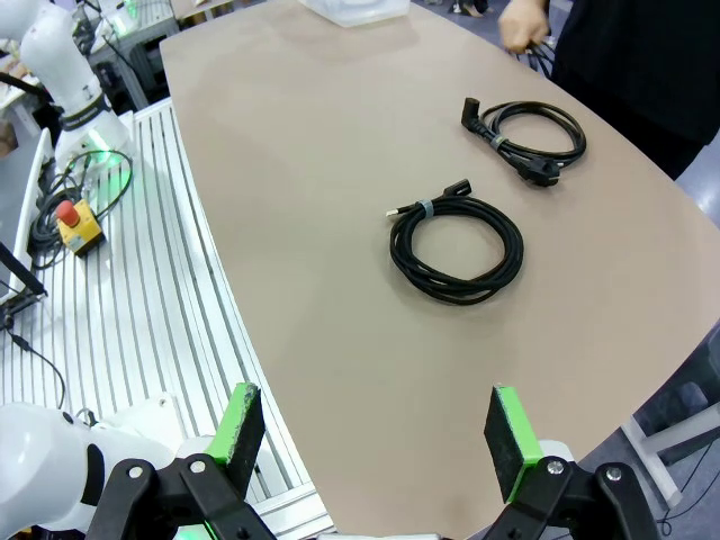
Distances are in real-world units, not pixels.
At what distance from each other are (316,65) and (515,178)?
16.50 inches

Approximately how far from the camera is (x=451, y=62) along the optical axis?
636 mm

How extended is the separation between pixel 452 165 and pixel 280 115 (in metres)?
0.275

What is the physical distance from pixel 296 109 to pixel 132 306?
0.408 metres

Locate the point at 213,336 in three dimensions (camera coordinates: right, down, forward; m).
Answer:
(-0.209, 0.082, 0.547)

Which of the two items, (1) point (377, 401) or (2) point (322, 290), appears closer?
(1) point (377, 401)

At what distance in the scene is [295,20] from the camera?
802 millimetres

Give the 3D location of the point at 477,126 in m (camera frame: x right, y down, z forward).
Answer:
(0.156, -0.204, 0.502)

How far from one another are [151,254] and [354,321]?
44.9cm

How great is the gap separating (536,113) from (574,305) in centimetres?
33.0

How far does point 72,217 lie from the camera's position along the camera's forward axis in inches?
23.79

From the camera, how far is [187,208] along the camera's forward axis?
27.15 inches

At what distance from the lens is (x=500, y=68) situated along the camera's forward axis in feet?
2.036

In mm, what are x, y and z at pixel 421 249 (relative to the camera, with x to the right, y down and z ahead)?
(63, -31, 420)

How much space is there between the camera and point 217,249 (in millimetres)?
444

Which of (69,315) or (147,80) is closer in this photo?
(69,315)

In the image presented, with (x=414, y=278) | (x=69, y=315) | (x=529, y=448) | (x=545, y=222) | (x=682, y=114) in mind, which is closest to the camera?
(x=529, y=448)

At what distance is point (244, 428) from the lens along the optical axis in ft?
0.361

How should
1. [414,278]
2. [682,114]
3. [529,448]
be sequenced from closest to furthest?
1. [529,448]
2. [414,278]
3. [682,114]

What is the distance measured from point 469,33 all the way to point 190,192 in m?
0.643

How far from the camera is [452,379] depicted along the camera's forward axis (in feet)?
1.125

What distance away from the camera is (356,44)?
0.698 meters
